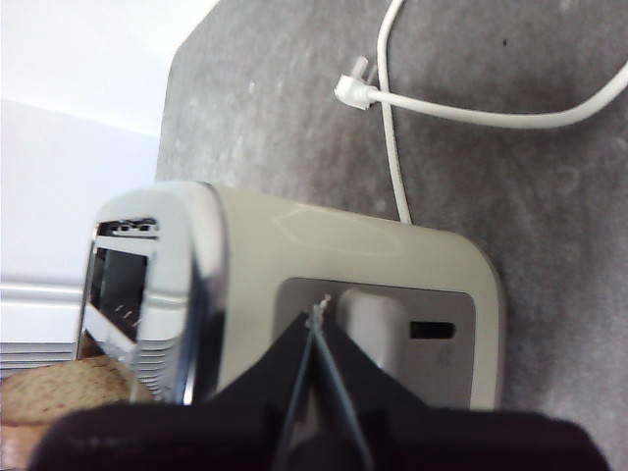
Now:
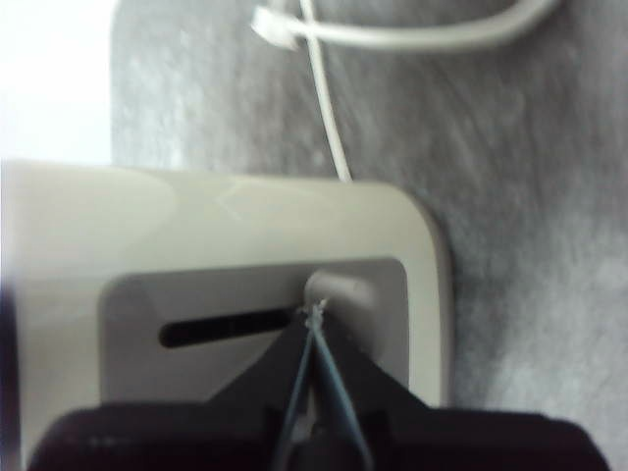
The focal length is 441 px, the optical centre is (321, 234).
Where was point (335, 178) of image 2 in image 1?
[397, 221]
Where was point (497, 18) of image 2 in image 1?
[559, 110]
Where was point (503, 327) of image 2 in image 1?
[550, 364]
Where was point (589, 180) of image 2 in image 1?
out of view
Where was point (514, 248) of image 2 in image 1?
[564, 297]
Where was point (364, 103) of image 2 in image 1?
[431, 163]
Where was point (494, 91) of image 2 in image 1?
[553, 167]
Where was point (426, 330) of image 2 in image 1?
[485, 359]
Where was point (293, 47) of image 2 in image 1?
[366, 110]
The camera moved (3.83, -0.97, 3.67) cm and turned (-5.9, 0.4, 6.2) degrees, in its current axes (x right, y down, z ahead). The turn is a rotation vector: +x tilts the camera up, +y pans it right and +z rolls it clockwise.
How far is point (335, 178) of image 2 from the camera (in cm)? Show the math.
Match in image 1: (397, 221)
Lens distortion: small
Without the rotation = (397, 221) rotated by (5.9, -0.4, -6.2) degrees = (390, 167)
Disparity in x = 390 - 335 = 55 px
Pixels from centre = 390 - 321 = 69 px
Depth = (focal length * move right - pixels from centre * move ahead) / disparity = (441 * 3.83 - 69 * 3.67) / 55 = (1689.03 - 253.23) / 55 = 1435.8 / 55 = 26.1 cm
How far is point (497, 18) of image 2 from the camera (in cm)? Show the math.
Match in image 1: (559, 110)
Lens distortion: small
Without the rotation = (559, 110) rotated by (5.9, -0.4, -6.2) degrees = (546, 34)
Disparity in x = 546 - 497 = 49 px
Pixels from centre = 546 - 321 = 225 px
Depth = (focal length * move right - pixels from centre * move ahead) / disparity = (441 * 3.83 - 225 * 3.67) / 49 = (1689.03 - 825.75) / 49 = 863.28 / 49 = 17.6 cm
